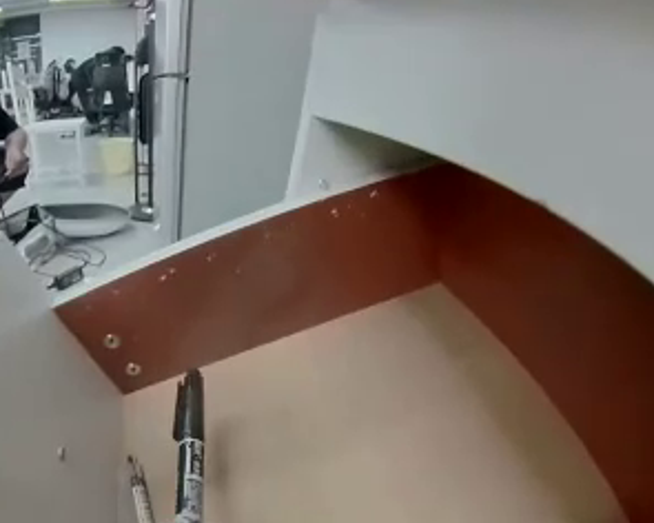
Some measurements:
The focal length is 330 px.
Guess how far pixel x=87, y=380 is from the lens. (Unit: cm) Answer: It's about 15.8 cm away.
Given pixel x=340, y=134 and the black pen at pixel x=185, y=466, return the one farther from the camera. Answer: Pixel x=340, y=134 is the more distant one.
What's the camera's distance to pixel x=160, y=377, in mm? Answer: About 209 mm.
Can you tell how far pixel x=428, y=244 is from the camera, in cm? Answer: That's 25.5 cm.
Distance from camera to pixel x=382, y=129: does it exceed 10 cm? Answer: Yes
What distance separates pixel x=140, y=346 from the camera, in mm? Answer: Roughly 191 mm.
